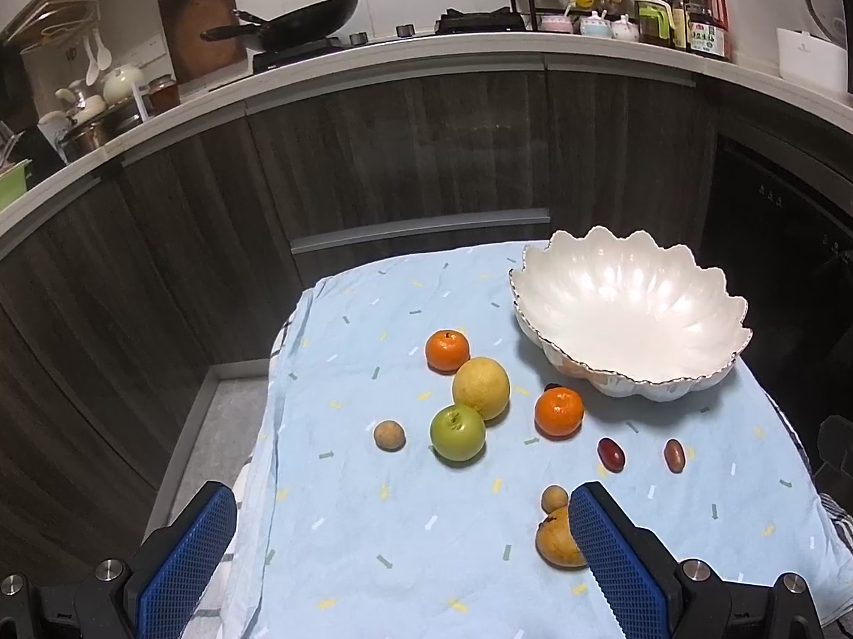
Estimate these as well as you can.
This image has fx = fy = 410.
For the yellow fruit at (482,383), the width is 0.054 m.
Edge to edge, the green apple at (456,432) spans 0.047 m.
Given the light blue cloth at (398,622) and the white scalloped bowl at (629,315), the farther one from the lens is the white scalloped bowl.
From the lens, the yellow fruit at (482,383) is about 0.357 m away.
